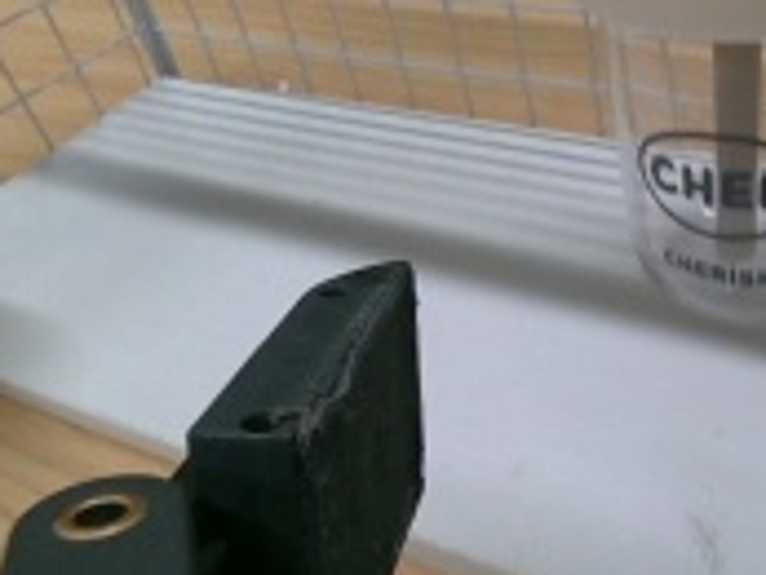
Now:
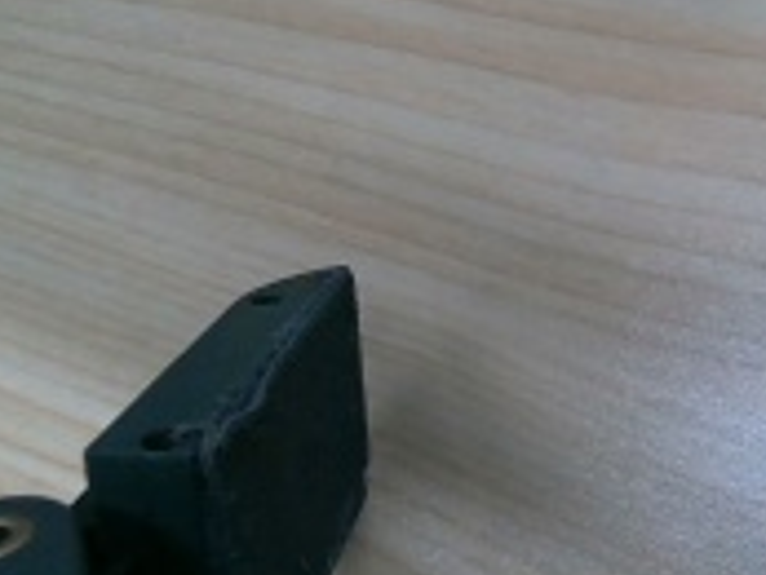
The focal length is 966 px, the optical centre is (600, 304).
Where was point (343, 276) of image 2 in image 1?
on the gripper
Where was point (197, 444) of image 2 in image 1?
on the gripper
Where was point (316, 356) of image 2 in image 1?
on the gripper
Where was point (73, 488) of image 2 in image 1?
on the gripper
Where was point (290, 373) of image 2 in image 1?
on the gripper
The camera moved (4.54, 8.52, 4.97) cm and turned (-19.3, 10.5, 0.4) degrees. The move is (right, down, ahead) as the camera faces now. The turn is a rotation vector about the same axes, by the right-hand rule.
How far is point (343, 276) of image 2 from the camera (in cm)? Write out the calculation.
Same point in image 1: it moves with the camera, so can't triangulate
Depth ≈ 8.9 cm
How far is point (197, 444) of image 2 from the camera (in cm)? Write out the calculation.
Same point in image 1: it moves with the camera, so can't triangulate
Depth ≈ 6.3 cm
